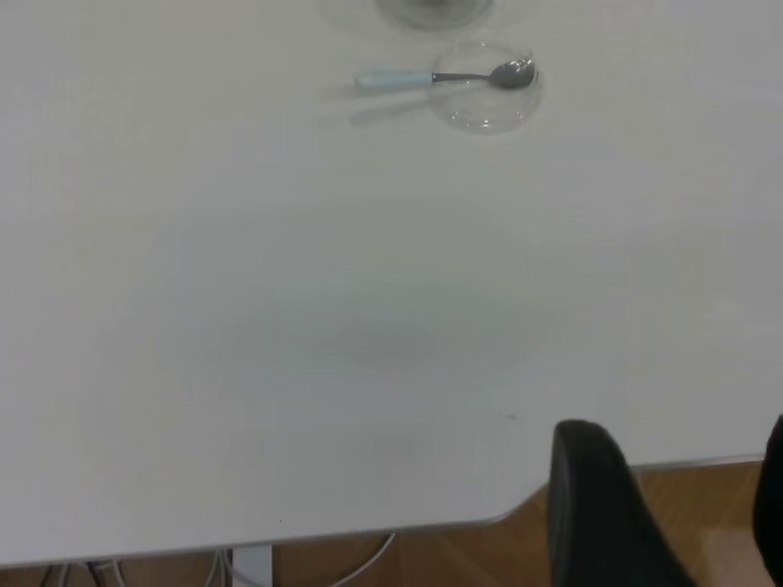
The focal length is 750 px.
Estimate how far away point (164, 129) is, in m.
0.567
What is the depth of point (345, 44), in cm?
60.3
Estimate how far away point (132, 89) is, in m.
0.582
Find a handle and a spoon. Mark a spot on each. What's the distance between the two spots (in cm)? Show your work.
Handle: at (371, 80), depth ≈ 58.7 cm
Spoon: at (515, 73), depth ≈ 58.7 cm
Difference across the image ≈ 11.3 cm
Depth difference = 58.7 − 58.7 = 0.0 cm
Straight-line distance = √(difference across the image² + depth difference²) = √(11.3² + 0.0²) = 11.3 cm
